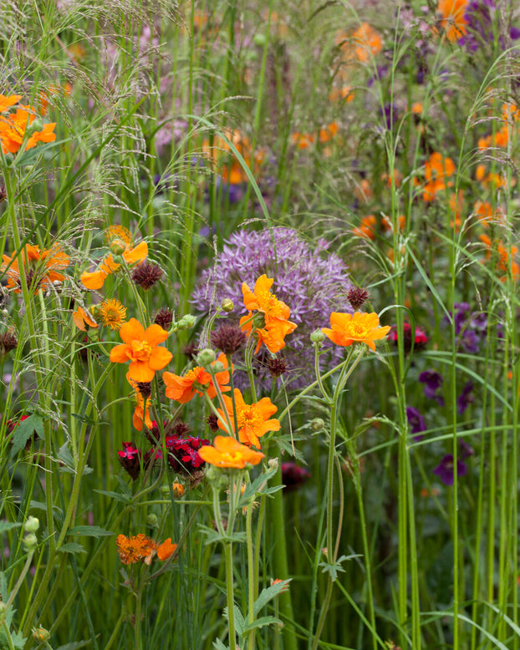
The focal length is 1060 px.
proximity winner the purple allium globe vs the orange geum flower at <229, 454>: orange geum flower
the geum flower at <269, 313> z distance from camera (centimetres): 60.6
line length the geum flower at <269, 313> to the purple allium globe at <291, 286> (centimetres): 12.5
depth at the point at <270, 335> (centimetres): 61.1
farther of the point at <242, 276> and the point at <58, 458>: point at <242, 276>
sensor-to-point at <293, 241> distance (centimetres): 73.3
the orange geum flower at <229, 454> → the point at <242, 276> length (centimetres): 23.3
